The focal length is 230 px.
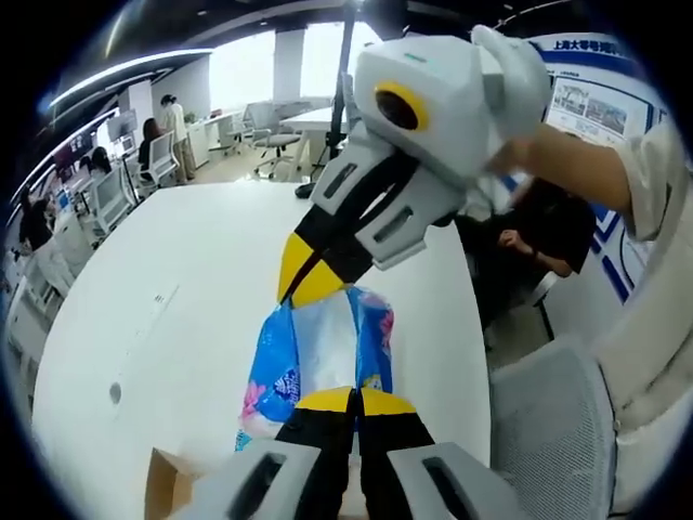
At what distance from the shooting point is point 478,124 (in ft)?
0.206

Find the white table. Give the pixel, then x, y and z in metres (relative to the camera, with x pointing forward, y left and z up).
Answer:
[185,272], at (0.374, 0.353, 0.021)

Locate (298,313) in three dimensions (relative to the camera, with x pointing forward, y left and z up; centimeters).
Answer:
(14.5, 3.8, -2.0)

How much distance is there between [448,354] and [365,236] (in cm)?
26.7

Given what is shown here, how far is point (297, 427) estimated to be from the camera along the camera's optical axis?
0.069 m

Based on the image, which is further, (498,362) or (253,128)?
(253,128)

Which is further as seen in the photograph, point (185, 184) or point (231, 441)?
point (185, 184)

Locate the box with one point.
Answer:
(162,490)

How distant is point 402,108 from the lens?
2.75 inches

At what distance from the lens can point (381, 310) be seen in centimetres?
14.7

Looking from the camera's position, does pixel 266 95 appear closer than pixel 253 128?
No

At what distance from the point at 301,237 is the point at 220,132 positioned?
439.4 centimetres

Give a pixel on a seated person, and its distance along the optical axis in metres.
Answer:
[540, 234], 0.764 metres

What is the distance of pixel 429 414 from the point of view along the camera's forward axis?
0.831 feet

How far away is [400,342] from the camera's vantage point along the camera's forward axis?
1.058 ft

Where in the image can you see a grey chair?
(551, 434)

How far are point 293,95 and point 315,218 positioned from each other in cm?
418.2

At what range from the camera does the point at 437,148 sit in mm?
82

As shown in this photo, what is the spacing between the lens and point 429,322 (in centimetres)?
35.0

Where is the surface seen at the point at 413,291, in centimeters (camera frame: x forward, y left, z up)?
(38.9, -9.7, -1.6)

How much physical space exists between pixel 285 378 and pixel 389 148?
0.146 meters
